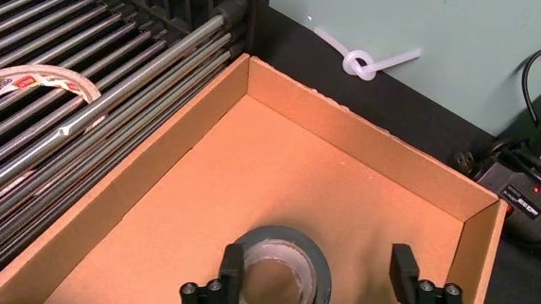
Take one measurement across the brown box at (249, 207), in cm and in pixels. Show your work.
True span ≈ 24.1 cm
Edges: (59, 220), (486, 191)
Span in the image = √((486 − 59)² + (220 − 191)²) = 428 px
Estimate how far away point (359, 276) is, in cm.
22.9
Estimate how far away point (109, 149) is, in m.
0.200
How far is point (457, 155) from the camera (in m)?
0.286
